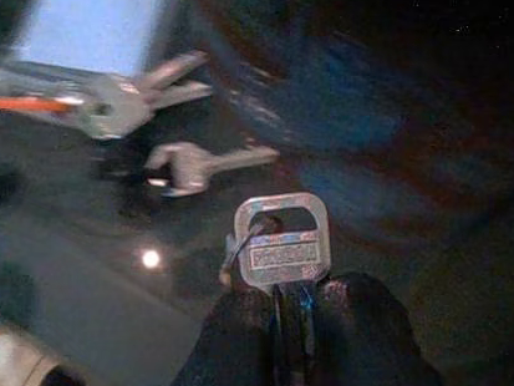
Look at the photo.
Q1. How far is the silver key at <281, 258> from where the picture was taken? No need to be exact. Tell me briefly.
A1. The silver key at <281, 258> lies at roughly 10 centimetres from the camera.

